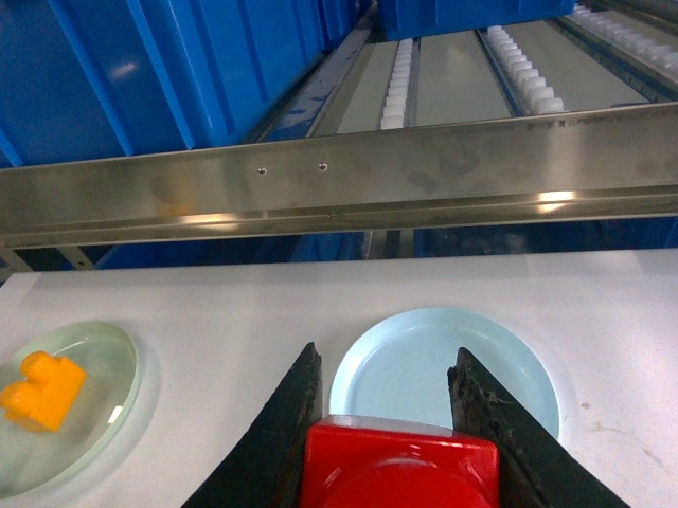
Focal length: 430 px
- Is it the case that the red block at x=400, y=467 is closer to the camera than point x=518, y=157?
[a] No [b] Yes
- [b] Yes
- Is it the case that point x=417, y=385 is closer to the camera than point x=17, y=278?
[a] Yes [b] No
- [a] Yes
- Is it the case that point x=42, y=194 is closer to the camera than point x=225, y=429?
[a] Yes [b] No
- [b] No
